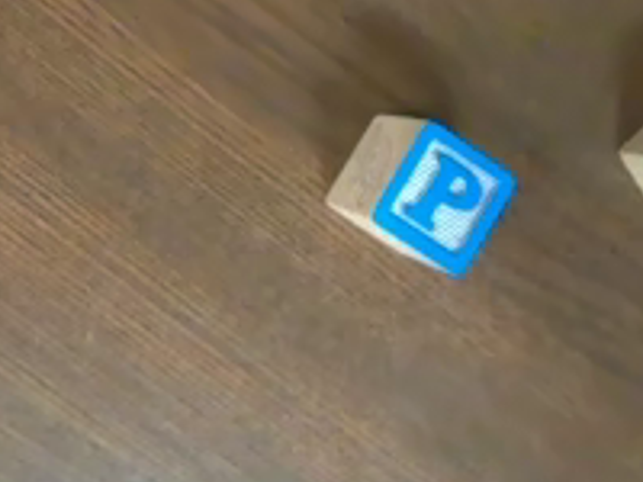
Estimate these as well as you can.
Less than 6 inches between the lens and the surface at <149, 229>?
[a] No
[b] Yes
a
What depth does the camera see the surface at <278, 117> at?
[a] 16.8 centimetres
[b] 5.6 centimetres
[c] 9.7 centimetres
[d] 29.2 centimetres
d
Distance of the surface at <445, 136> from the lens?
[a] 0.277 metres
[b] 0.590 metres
a
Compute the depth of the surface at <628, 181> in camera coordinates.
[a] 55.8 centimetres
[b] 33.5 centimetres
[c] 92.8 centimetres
b
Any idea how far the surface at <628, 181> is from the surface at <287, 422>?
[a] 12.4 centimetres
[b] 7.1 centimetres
a
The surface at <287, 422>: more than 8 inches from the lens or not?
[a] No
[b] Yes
b
